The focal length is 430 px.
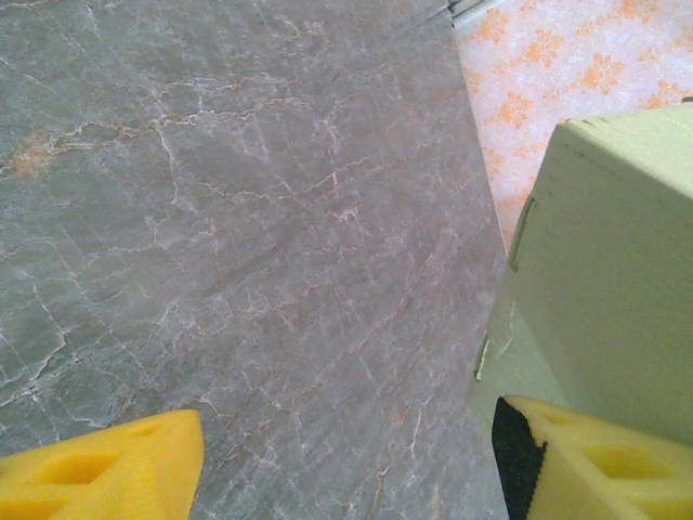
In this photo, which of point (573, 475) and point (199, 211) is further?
point (199, 211)

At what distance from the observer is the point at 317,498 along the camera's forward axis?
9.92 inches

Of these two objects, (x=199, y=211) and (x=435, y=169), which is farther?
(x=435, y=169)

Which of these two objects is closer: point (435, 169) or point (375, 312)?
point (375, 312)

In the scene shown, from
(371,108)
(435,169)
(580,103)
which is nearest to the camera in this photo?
(371,108)

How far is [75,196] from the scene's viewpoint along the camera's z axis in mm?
181

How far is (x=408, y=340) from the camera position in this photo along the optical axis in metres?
0.363

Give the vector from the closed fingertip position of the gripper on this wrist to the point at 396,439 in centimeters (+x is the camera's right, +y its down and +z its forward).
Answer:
(4.1, 10.1, 23.0)

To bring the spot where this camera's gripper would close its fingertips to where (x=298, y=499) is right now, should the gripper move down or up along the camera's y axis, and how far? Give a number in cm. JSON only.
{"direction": "down", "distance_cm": 10.1}

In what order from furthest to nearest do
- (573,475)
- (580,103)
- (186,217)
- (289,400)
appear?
(580,103) > (289,400) > (186,217) > (573,475)

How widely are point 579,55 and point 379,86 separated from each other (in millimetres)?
391

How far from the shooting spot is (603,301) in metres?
0.085

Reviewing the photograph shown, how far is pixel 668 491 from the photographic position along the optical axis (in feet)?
0.187

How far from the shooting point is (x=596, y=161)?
0.083m

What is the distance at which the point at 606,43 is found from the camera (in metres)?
0.592

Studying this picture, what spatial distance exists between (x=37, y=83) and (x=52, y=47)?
0.068ft

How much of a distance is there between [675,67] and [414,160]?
15.86 inches

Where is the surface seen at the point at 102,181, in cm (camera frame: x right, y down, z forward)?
(-10.8, -3.6, 19.1)

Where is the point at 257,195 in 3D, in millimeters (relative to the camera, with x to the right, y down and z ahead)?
(-52, -40, 262)

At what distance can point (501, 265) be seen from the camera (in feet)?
1.917

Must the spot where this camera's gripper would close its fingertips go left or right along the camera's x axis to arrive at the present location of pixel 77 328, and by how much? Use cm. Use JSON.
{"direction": "left", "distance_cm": 10.9}

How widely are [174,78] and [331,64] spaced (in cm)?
16.1

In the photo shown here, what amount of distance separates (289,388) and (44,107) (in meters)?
0.185

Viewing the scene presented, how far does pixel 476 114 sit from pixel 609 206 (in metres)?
0.701

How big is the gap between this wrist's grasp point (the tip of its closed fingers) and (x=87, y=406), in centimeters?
13.0

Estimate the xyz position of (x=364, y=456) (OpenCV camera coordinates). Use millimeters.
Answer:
(16, 134, 291)

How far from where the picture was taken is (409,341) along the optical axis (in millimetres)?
364
